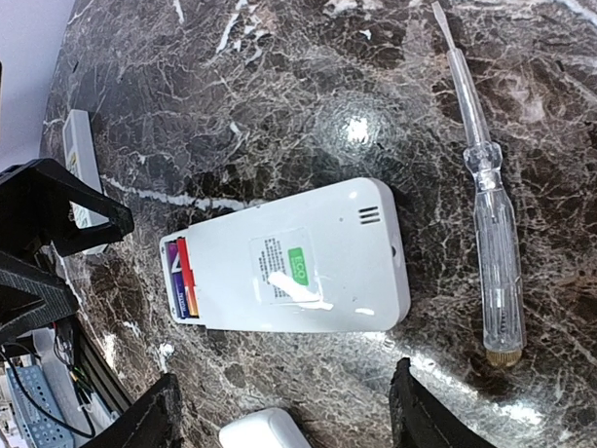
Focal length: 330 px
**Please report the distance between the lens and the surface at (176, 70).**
19.4 centimetres

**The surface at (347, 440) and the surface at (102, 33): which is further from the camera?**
the surface at (102, 33)

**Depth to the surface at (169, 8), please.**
20.0 centimetres

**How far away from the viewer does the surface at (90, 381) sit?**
32.8 centimetres

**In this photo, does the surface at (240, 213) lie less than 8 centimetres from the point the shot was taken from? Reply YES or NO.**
NO

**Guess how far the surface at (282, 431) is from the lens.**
14.1 centimetres

